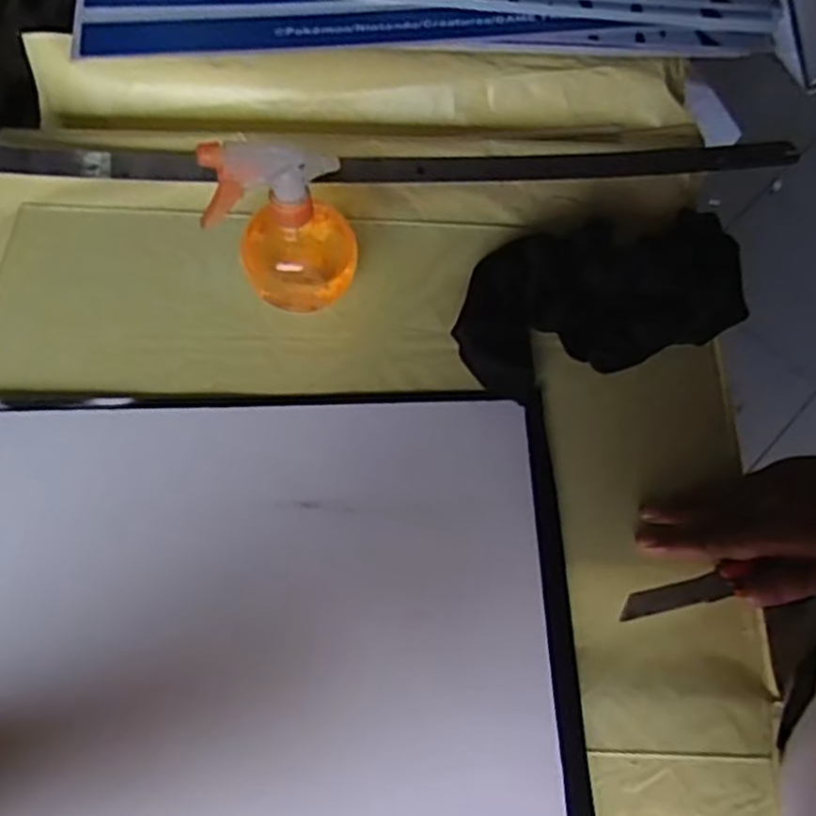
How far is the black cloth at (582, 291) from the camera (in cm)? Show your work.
Edge pixels: (451, 336), (739, 256)
Real size: about 24.3 cm
Size in the image = sqrt((739 - 451)^2 + (336 - 256)^2) = 299 px
Focal length: about 750 px
Depth = focal length * real size / size in the image = 750 * 24.3 / 299 = 61.0 cm
